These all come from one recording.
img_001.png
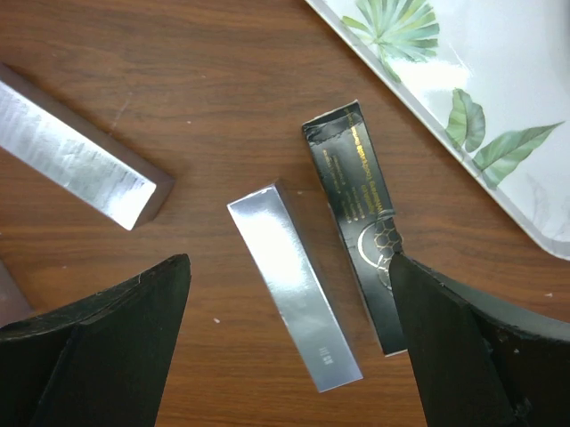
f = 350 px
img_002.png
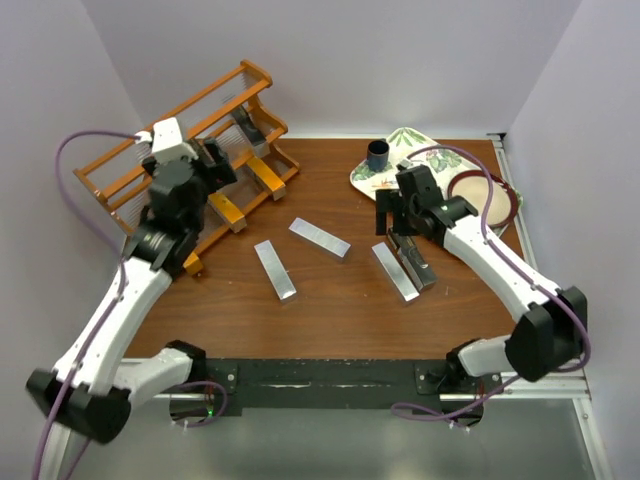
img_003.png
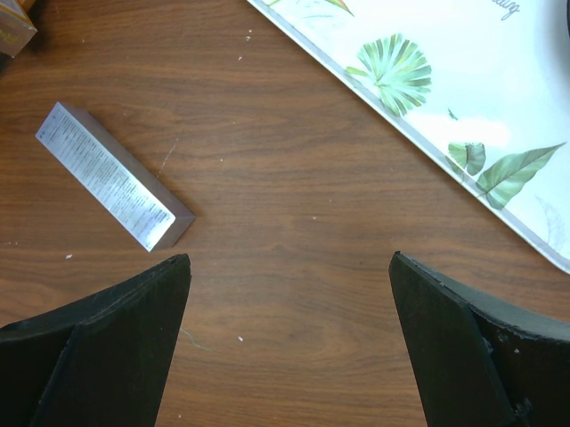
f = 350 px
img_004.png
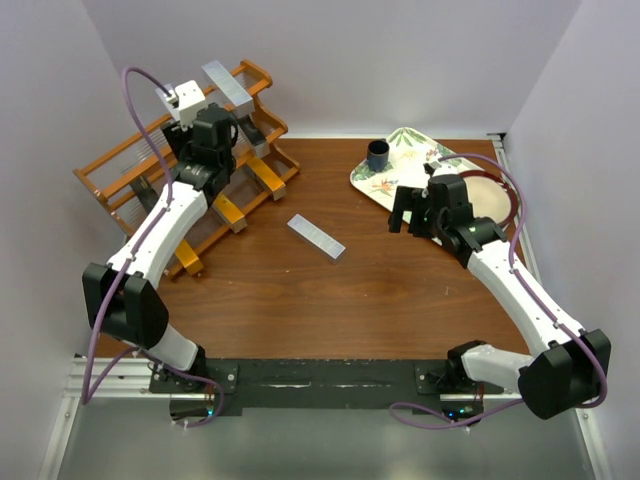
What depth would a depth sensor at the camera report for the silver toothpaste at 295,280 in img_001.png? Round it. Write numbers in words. Ten inches.
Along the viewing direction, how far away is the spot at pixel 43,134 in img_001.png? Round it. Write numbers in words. Ten inches.
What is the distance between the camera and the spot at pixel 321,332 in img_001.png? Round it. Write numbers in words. Eleven inches.
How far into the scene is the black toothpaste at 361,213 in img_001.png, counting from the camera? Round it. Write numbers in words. Ten inches.
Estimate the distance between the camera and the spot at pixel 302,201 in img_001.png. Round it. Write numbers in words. Eleven inches.
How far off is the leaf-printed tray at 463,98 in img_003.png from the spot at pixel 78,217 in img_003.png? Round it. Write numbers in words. Sixteen inches.
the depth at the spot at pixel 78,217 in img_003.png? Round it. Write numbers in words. Fifteen inches.
